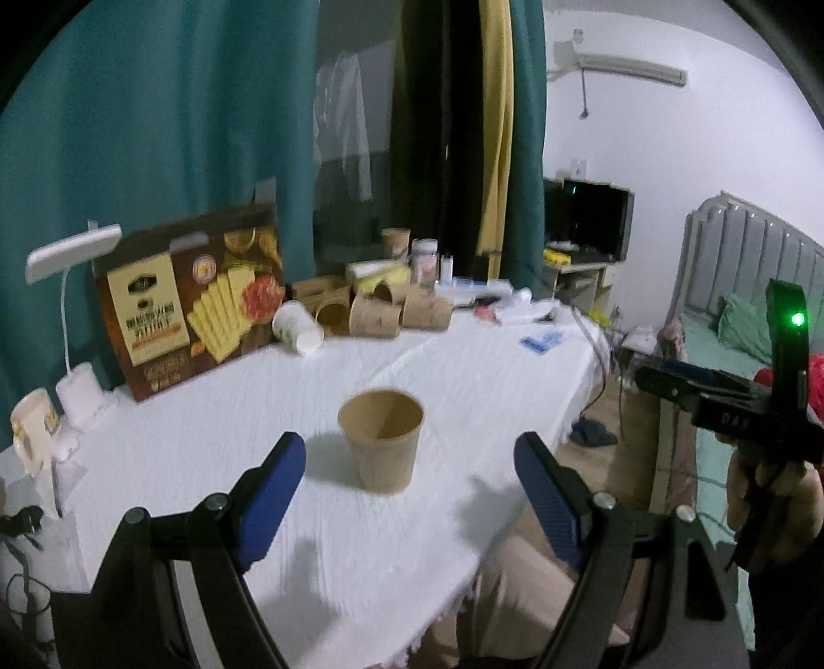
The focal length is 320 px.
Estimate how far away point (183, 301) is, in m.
0.405
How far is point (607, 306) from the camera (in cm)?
191.9
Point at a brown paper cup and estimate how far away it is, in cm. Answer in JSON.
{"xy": [382, 444], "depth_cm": 24.1}
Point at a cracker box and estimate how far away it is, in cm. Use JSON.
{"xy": [191, 301], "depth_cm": 41.7}
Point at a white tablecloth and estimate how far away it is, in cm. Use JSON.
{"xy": [217, 443], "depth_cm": 33.3}
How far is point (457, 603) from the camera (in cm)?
20.5
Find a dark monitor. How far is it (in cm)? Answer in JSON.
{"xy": [587, 219], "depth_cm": 162.5}
